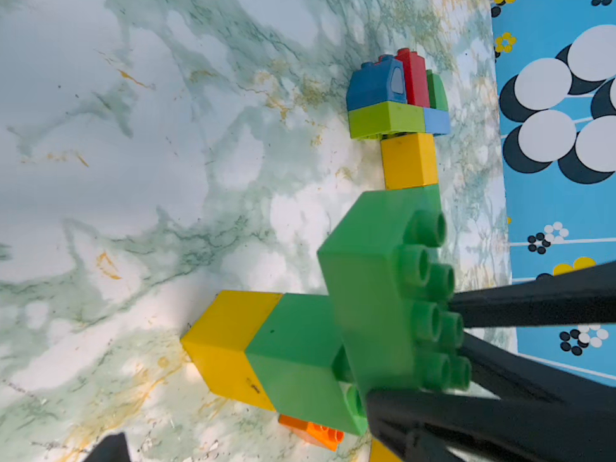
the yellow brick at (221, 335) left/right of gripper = left
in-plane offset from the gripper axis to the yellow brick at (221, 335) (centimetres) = left 1.5, then down 3.0
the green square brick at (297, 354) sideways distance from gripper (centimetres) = right 1.3
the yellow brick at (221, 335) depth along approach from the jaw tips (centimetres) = 7.2
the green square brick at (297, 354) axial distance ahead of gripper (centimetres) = 4.8
